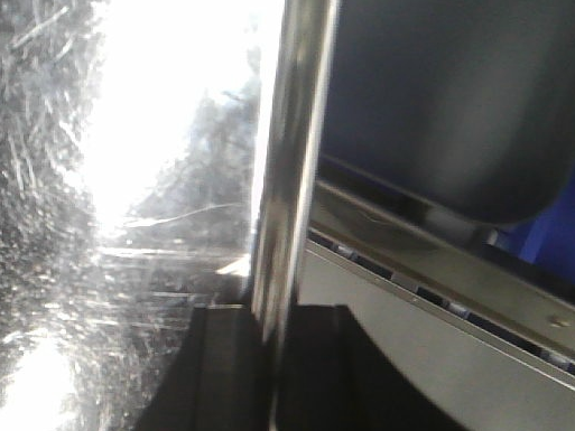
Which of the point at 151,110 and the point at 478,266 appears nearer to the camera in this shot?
the point at 151,110

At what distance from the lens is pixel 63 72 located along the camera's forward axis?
11.7 centimetres

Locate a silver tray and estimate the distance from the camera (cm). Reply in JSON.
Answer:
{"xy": [21, 225], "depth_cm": 12.6}

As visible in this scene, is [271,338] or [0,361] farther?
[0,361]

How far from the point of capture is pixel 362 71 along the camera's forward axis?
23.6 cm

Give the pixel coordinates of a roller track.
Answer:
(435, 292)

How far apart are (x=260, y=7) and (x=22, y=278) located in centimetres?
8.3

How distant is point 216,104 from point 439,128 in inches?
5.38

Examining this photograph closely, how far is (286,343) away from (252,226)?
0.039 m

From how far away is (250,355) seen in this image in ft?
0.301

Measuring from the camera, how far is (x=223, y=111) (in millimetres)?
121

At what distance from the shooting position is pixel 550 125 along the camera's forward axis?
0.223 m

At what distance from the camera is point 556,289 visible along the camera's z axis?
0.811 feet

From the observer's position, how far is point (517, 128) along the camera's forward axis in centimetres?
22.7

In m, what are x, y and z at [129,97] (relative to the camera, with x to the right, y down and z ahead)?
(-0.034, -0.026, 0.119)

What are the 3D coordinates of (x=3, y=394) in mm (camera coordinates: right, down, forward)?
(-71, 45, 139)

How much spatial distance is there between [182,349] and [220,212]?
0.040 m

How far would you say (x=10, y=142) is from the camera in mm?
121

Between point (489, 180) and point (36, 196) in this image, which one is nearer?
point (36, 196)
